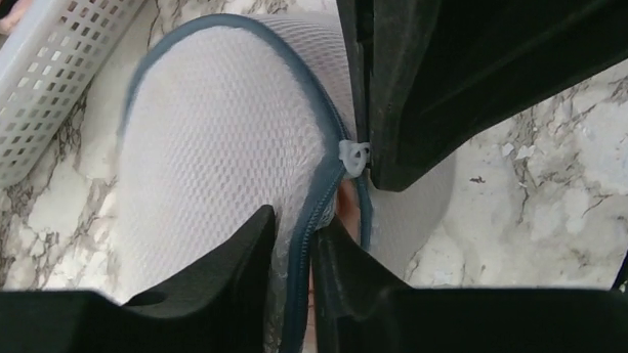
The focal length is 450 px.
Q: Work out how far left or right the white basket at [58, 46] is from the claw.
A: 14.4 centimeters to the left
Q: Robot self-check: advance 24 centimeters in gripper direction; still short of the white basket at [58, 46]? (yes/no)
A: no
